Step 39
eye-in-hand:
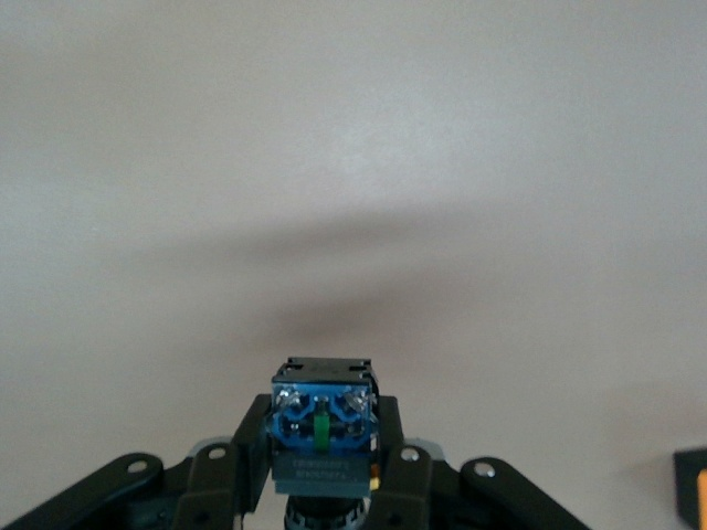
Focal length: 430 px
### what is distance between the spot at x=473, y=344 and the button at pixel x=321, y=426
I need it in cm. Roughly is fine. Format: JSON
{"answer_cm": 29}

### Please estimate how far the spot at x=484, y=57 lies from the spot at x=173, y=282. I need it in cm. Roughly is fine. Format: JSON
{"answer_cm": 34}

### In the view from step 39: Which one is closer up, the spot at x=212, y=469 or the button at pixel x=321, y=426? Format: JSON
{"answer": "spot at x=212, y=469"}

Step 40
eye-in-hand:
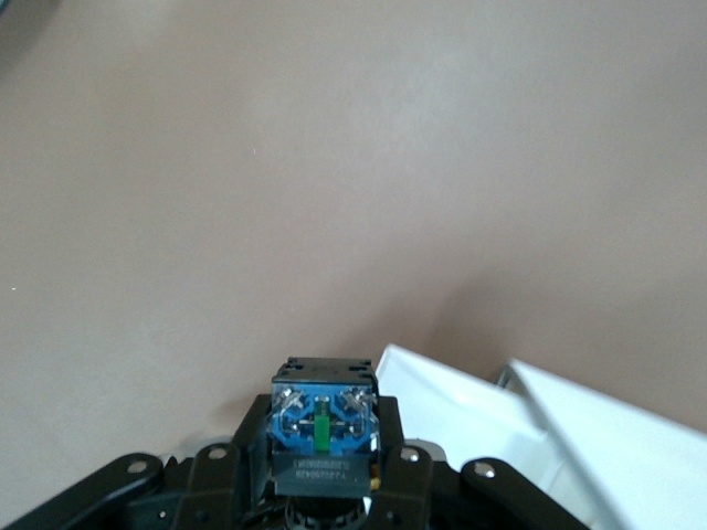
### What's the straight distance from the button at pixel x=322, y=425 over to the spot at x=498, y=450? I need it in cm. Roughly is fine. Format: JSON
{"answer_cm": 26}

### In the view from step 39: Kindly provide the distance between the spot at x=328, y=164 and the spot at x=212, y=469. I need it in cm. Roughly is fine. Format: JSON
{"answer_cm": 30}

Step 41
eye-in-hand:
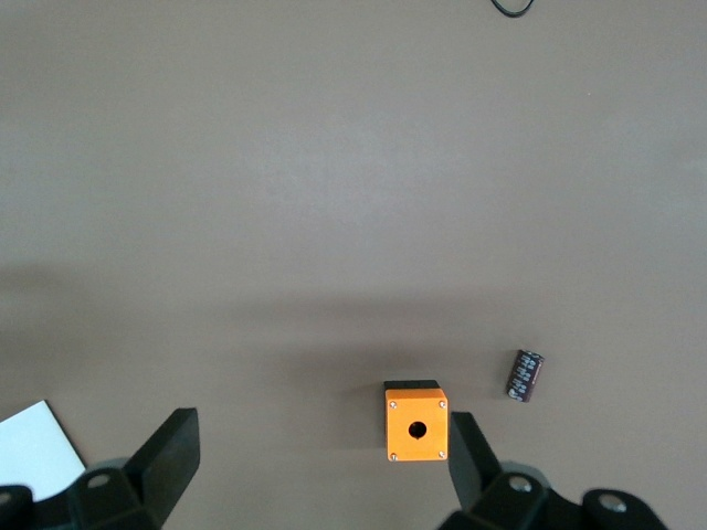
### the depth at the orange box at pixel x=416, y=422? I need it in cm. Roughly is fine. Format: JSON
{"answer_cm": 53}

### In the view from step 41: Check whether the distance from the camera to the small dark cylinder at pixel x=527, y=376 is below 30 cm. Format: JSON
{"answer": false}

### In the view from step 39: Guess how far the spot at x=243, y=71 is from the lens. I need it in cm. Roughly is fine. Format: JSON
{"answer_cm": 36}

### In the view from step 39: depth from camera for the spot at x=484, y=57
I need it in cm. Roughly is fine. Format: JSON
{"answer_cm": 35}

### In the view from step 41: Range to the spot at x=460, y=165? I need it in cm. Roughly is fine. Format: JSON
{"answer_cm": 54}

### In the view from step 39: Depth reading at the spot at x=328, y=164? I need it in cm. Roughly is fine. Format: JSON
{"answer_cm": 37}

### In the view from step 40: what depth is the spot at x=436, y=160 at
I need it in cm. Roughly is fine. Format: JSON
{"answer_cm": 41}

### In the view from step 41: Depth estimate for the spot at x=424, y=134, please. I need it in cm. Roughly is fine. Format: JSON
{"answer_cm": 54}

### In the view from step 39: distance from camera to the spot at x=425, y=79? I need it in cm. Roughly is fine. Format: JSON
{"answer_cm": 36}

